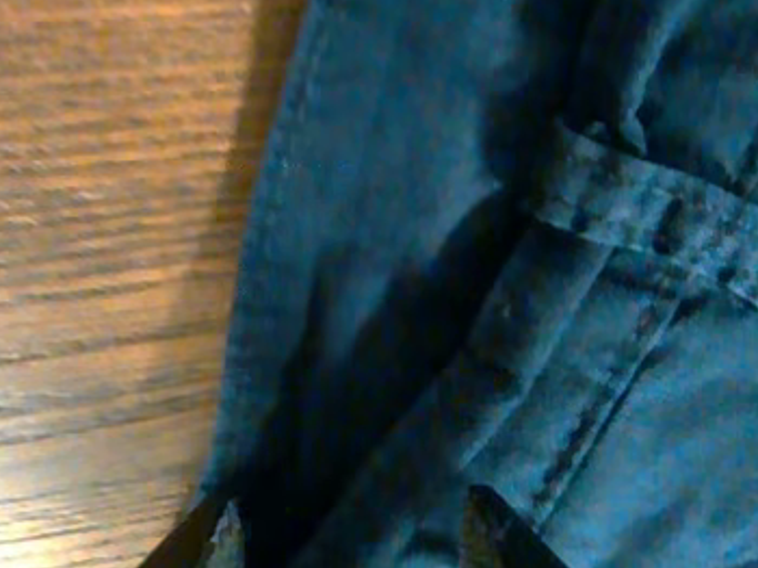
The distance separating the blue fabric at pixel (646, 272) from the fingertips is six centimetres.
